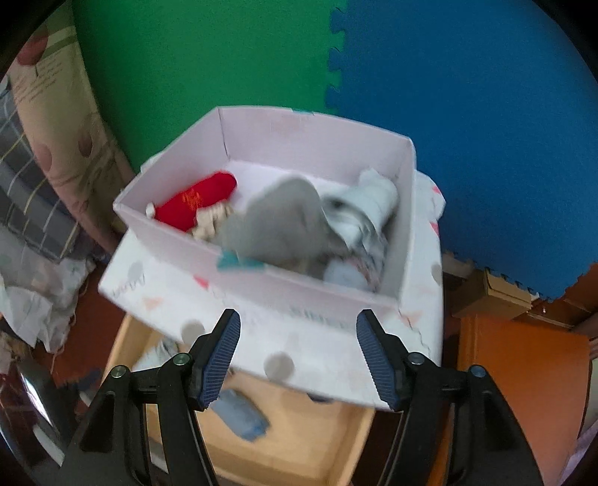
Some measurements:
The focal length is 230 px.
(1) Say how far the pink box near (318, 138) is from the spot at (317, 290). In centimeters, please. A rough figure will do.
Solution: 23
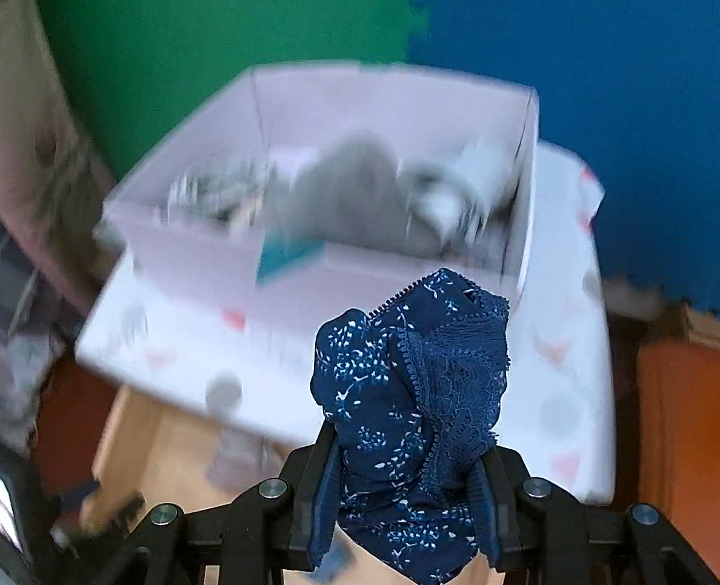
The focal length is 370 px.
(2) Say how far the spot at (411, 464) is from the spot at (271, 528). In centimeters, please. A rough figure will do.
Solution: 4
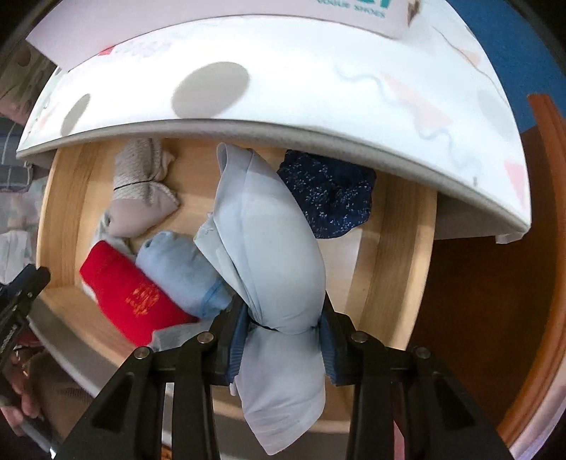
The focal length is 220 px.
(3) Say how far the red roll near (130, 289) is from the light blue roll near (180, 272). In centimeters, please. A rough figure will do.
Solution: 5
